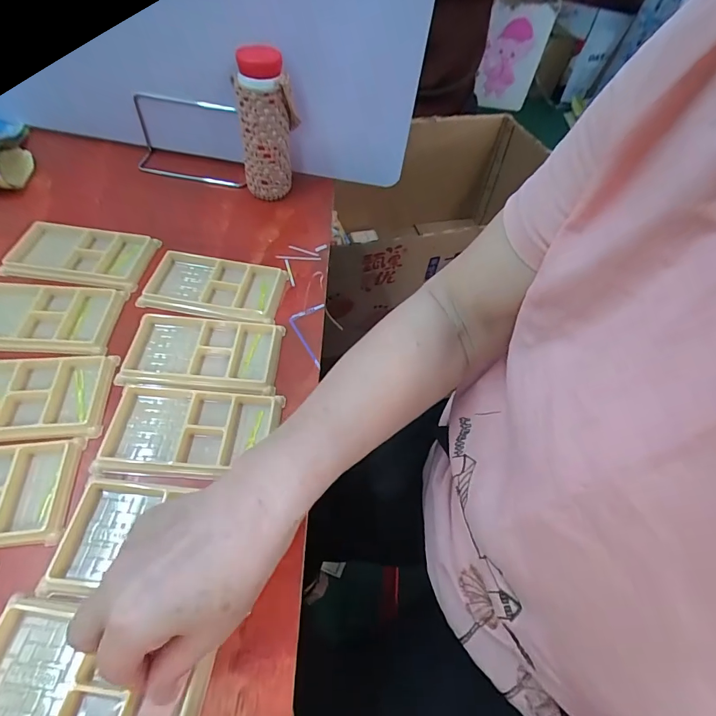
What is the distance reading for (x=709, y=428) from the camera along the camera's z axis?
0.15m

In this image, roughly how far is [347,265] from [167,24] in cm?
38.1

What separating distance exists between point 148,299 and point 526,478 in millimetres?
379

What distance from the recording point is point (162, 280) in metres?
0.44

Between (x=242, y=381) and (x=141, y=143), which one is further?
(x=141, y=143)

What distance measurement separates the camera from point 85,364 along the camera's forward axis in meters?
0.37

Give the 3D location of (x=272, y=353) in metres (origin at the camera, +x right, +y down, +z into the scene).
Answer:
(-0.083, -0.004, 0.405)

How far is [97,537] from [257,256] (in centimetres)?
32.0

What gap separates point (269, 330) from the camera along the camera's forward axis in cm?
41.6

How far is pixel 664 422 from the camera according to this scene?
0.17 meters

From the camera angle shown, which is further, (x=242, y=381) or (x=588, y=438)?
(x=242, y=381)

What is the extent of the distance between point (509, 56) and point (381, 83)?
1.37m

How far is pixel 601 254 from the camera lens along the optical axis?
20.4cm

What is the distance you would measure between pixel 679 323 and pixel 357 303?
2.073 ft

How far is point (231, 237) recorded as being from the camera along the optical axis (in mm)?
498

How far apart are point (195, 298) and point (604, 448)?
1.287 ft

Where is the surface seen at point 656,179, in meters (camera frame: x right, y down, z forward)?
(0.131, -0.078, 0.183)

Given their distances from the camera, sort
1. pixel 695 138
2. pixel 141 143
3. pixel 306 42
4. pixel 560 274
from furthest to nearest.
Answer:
pixel 141 143 > pixel 306 42 > pixel 560 274 > pixel 695 138

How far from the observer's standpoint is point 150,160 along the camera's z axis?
563 millimetres

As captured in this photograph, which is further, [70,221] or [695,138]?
[70,221]

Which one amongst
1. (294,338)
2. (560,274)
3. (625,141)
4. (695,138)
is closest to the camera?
(695,138)

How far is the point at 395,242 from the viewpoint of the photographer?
0.69 m

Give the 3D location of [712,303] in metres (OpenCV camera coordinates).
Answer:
(0.137, -0.021, 0.162)
